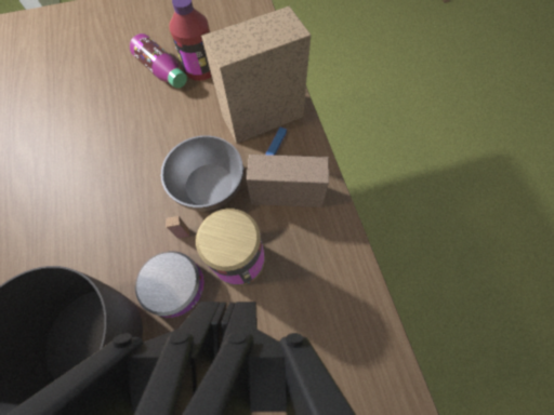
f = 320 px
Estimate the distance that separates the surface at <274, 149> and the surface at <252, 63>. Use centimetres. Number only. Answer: 15.0
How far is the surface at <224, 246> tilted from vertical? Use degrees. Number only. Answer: 90
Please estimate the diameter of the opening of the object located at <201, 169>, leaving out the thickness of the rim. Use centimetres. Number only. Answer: 11.4
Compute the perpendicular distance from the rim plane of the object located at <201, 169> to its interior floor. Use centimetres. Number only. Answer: 4.8
